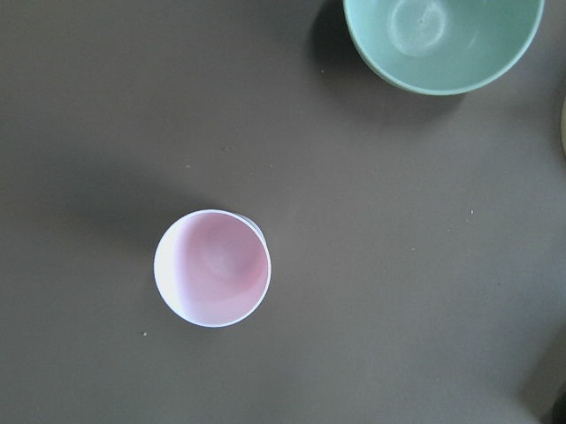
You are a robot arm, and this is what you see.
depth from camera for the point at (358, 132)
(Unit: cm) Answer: 33.5 centimetres
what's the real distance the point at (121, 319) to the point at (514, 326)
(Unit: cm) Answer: 33.4 centimetres
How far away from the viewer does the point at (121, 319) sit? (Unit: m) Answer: 0.354 metres
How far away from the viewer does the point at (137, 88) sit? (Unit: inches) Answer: 13.3 inches
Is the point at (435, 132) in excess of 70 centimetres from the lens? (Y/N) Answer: N
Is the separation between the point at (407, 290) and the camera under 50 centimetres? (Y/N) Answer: Y
